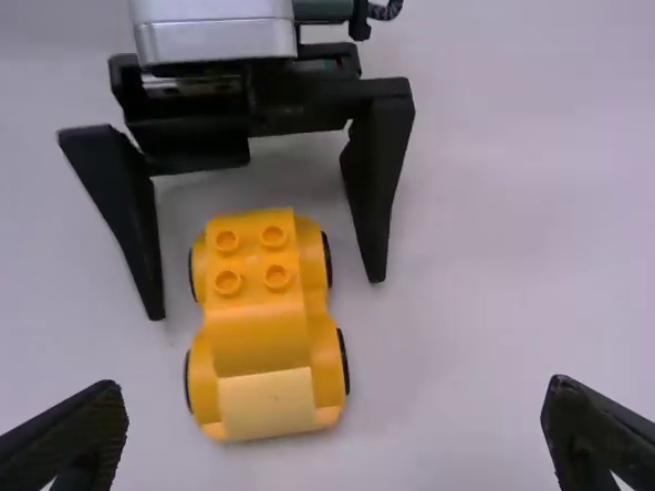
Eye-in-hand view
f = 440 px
- Is the surface at column 497, row 149 further away from the camera than the surface at column 91, row 337?
- yes
- distance camera the surface at column 490, row 390
Answer in centimetres.
- The range from the camera to the surface at column 490, row 390 is 19 centimeters.
- Find the depth of the surface at column 395, row 361. Answer in centimetres.
- The range from the camera to the surface at column 395, row 361 is 19 centimeters.
- What is the true 3D distance from the surface at column 38, row 219 to the surface at column 91, row 337, in centimetres?
- The Euclidean distance from the surface at column 38, row 219 to the surface at column 91, row 337 measures 8 centimeters.
- How far is the surface at column 38, row 219 from where the picture was taken, in centimetres?
- In camera coordinates, the surface at column 38, row 219 has a depth of 23 centimeters.
